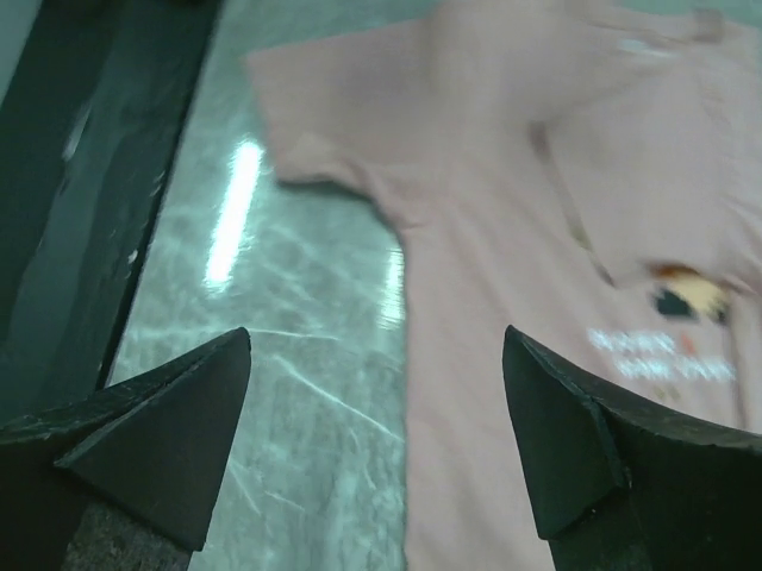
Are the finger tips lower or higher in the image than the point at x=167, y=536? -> higher
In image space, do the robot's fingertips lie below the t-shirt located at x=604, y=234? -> yes
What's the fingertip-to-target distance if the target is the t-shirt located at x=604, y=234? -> 0.320 metres
